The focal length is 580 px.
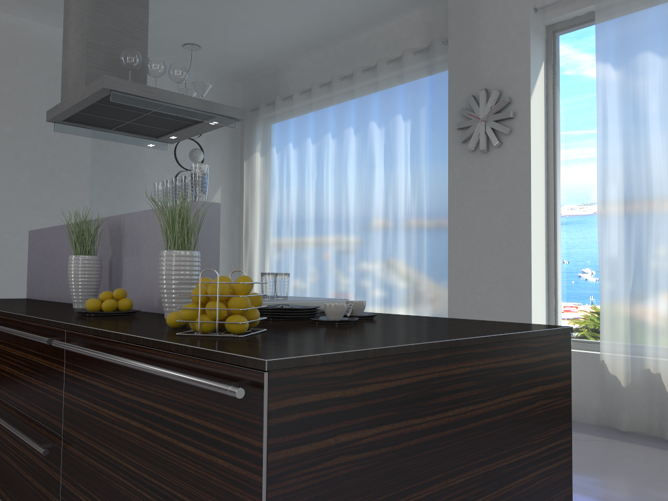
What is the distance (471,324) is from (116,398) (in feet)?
3.78

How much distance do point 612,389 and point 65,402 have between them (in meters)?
3.45

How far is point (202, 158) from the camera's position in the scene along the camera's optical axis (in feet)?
20.6

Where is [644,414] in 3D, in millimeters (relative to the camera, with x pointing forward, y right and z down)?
(3779, 2031, 1072)

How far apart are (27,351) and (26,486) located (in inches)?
19.1

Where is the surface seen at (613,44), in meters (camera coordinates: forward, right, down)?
(3.97, 1.92, -1.42)

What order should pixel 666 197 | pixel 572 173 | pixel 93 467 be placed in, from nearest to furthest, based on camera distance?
1. pixel 93 467
2. pixel 666 197
3. pixel 572 173

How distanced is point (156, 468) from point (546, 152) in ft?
13.0

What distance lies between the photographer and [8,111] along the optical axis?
15.9 feet

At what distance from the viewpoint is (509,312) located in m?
4.41

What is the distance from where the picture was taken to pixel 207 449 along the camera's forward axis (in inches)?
48.0

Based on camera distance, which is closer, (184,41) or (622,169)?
(622,169)

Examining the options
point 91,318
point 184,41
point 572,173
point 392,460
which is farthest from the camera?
point 184,41

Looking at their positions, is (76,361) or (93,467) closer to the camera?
(93,467)

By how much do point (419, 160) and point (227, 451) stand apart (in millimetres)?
4356

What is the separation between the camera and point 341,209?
5.93 m

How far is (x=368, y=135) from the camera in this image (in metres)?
5.71

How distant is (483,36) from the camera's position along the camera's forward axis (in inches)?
184

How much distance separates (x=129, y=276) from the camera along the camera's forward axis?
265 centimetres

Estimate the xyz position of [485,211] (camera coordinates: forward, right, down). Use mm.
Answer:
(4598, 1200, -308)

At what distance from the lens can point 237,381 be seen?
3.77 feet

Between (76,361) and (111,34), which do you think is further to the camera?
(111,34)

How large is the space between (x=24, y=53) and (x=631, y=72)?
15.7 feet
